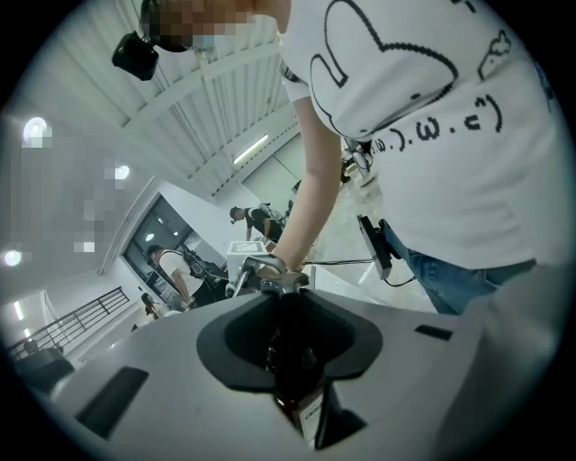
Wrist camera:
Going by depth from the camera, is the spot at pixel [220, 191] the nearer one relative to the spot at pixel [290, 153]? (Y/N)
Y
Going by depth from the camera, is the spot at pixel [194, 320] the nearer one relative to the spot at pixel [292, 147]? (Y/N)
Y
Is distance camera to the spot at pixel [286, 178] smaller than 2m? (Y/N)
N
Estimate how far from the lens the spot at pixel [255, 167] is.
4.79m
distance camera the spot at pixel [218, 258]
4.58m
